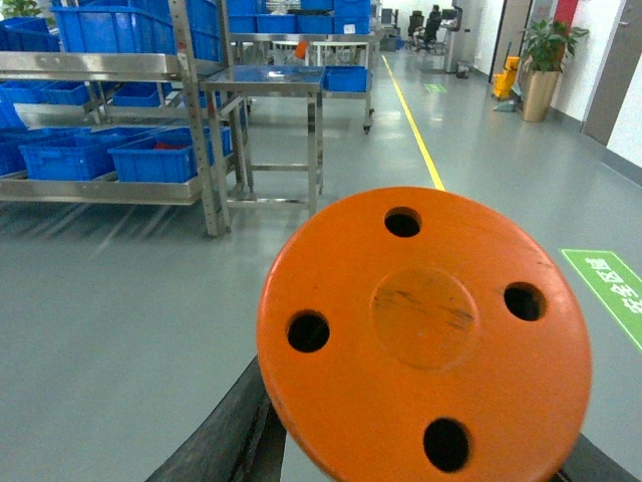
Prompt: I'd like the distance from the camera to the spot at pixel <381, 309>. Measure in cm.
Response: 8.2 cm.

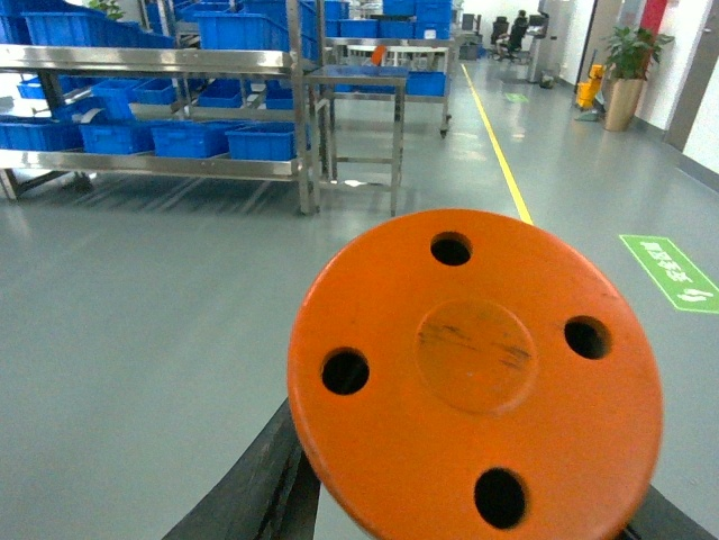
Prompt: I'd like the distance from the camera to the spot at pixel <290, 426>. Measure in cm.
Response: 8.3 cm.

